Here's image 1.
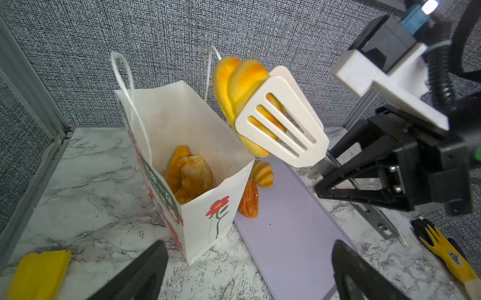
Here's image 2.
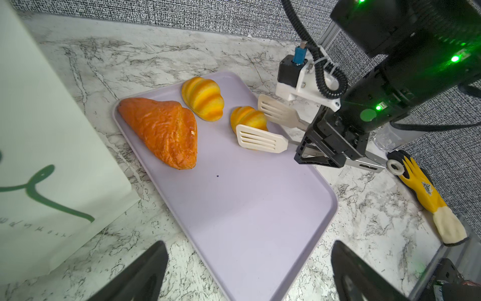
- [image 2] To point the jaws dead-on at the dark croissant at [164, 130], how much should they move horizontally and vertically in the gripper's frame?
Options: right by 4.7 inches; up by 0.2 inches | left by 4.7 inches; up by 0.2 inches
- left by 4.7 inches; up by 0.2 inches
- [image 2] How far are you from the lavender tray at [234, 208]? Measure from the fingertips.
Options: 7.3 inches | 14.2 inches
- 7.3 inches
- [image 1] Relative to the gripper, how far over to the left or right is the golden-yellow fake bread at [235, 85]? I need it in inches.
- Left by 0.3 inches.
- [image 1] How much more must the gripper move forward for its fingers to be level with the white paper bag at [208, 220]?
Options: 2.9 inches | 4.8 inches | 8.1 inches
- 4.8 inches
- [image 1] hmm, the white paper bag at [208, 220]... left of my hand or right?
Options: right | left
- left
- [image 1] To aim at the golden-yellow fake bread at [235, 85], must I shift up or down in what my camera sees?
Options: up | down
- up
